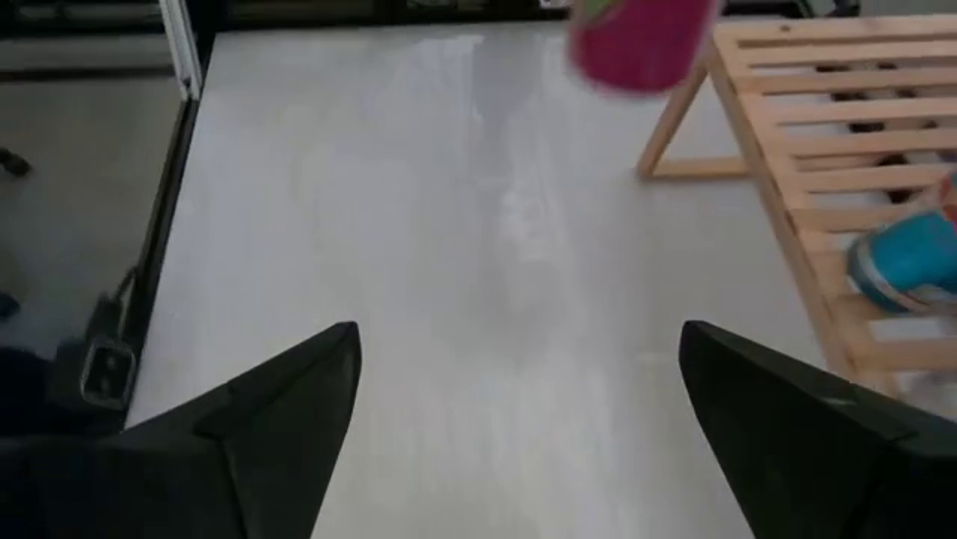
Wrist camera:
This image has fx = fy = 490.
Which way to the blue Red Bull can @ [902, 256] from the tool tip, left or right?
Right

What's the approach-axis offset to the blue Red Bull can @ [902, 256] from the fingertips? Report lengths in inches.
About 4.8 in

